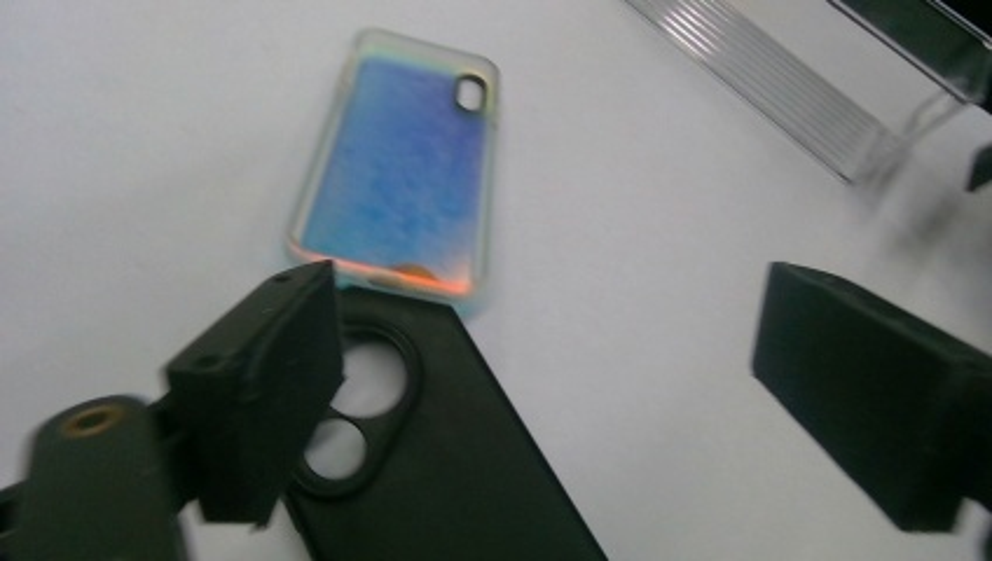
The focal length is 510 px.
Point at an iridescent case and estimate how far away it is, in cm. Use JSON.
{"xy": [403, 164], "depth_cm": 22.7}
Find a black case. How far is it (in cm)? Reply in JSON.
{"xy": [445, 466], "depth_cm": 16.3}
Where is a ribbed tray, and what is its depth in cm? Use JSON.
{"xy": [794, 80], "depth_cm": 36.2}
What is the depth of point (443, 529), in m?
0.155
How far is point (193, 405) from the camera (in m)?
0.064
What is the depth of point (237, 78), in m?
0.225
